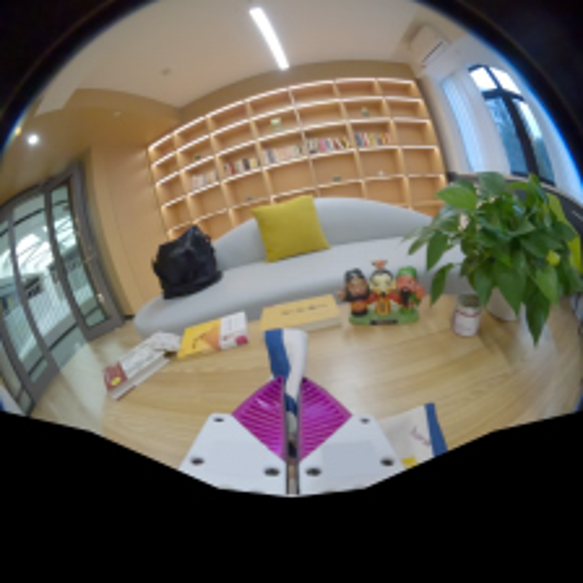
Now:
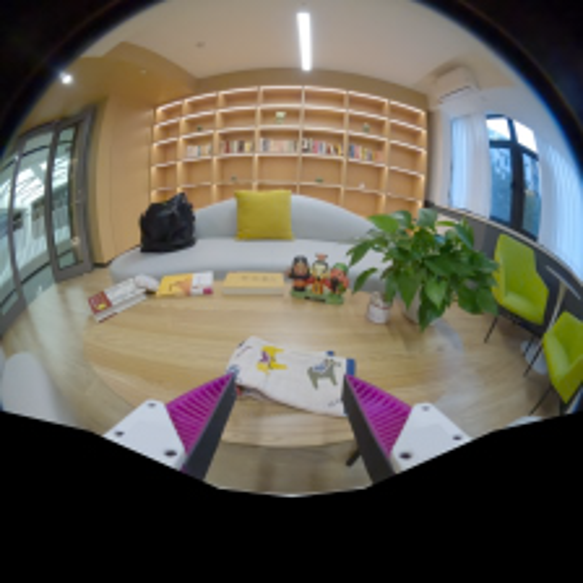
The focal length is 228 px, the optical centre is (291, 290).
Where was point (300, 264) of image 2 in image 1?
[355, 280]
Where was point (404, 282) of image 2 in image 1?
[501, 275]
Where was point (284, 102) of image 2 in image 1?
[275, 108]
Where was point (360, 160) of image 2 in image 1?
[370, 147]
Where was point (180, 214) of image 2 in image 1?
[197, 249]
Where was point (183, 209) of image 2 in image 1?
[198, 243]
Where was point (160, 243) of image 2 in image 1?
[181, 285]
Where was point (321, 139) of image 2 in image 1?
[325, 136]
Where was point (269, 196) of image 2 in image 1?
[290, 206]
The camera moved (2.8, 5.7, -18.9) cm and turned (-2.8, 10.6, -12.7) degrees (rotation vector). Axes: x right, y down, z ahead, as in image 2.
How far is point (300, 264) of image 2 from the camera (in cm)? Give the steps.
Same point in image 1: (355, 280)
Lens distortion: small
With the camera's turn undone = (355, 280) rotated by (2.8, -10.6, 12.7) degrees = (313, 279)
Disparity in y = 279 - 264 = 15 px
Pixels from centre = 279 - 290 = -11 px
Depth = (focal length * move down - pixels from centre * move ahead) / disparity = (228 * 5.7 - (-11) * (-18.9)) / 15 = (1299.6 - 207.9) / 15 = 1091.7 / 15 = 72.8 cm
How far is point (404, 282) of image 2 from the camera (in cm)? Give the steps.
Same point in image 1: (501, 275)
Lens distortion: too large to triangulate
Depth: about 48.5 cm
